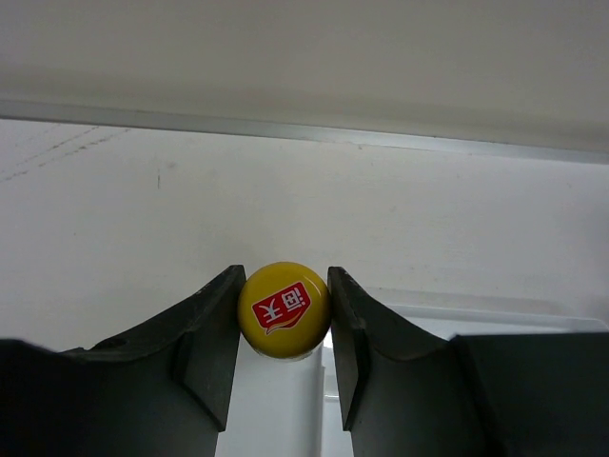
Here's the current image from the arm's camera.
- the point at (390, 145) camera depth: 44.0 cm
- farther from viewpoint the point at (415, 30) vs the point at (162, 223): The point at (162, 223)
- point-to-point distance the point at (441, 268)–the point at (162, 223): 29.4 cm
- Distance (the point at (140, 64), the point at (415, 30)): 27.5 cm
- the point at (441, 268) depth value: 38.6 cm
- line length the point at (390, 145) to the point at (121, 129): 31.3 cm
